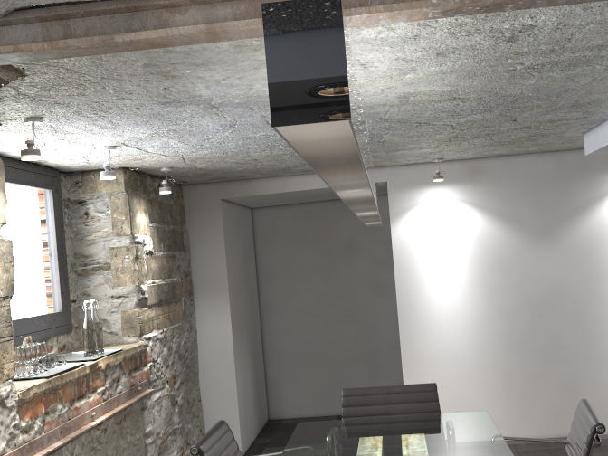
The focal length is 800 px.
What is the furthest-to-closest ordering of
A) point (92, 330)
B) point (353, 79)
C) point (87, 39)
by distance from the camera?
1. point (92, 330)
2. point (87, 39)
3. point (353, 79)

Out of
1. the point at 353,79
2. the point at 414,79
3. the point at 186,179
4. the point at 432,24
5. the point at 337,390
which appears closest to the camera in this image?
the point at 353,79

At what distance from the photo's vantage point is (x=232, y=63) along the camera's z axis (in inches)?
103

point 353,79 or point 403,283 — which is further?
point 403,283

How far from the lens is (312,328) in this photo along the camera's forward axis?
7530 mm

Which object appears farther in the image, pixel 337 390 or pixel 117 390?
pixel 337 390

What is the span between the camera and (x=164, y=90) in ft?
9.55

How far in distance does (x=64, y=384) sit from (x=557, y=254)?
382cm

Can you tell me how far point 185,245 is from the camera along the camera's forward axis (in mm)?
6143

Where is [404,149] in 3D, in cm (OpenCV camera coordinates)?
(66, -51, 522)

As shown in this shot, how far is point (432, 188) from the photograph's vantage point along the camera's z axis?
240 inches

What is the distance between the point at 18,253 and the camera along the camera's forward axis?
4.26 meters

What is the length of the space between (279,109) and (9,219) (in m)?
3.78

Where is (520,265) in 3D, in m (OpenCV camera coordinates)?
(1.63, 0.28, 6.01)

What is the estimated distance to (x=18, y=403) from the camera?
324cm

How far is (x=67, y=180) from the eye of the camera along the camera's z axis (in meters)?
4.95

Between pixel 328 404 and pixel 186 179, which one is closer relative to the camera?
pixel 186 179

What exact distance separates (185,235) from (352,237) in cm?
192

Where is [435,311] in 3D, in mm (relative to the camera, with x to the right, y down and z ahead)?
(1002, 637, 6065)

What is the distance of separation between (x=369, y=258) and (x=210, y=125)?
13.0 ft

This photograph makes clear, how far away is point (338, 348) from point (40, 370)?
402cm

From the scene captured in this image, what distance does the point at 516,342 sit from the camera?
5996 mm

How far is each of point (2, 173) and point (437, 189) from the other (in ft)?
11.7
